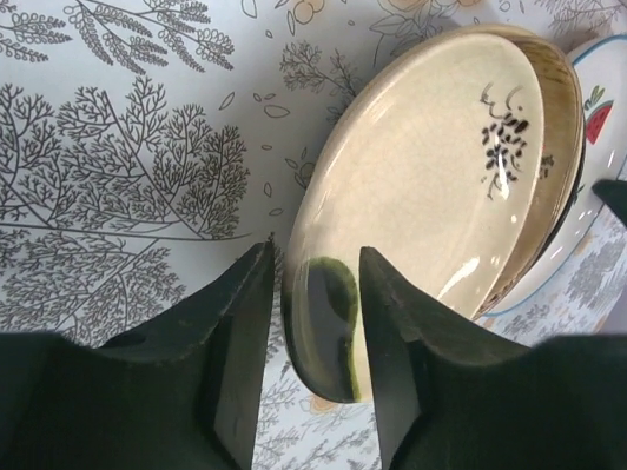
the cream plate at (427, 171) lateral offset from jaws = right: 4.8 cm
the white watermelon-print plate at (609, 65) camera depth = 30.2 cm
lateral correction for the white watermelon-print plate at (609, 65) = right
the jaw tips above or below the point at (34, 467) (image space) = above
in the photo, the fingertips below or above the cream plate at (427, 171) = below
